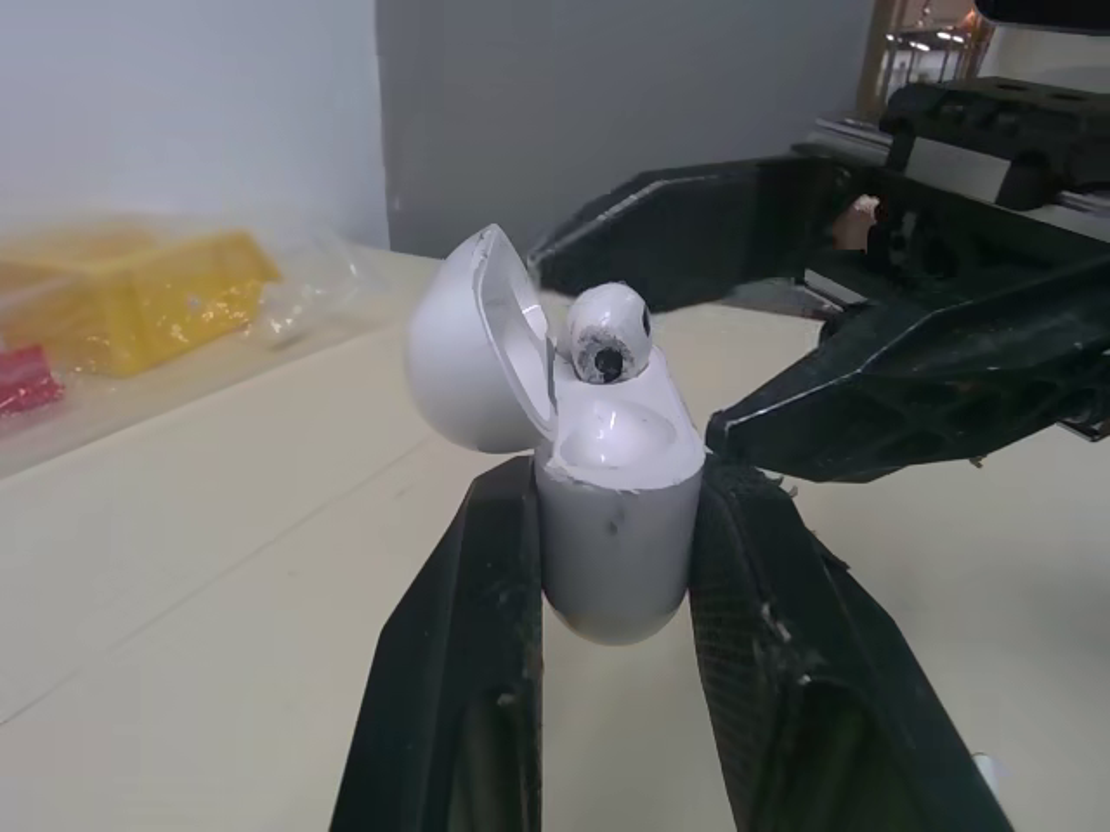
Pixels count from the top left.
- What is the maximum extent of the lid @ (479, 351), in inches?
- ~1.1 in.
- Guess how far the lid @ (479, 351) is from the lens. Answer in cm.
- ~7.8 cm.
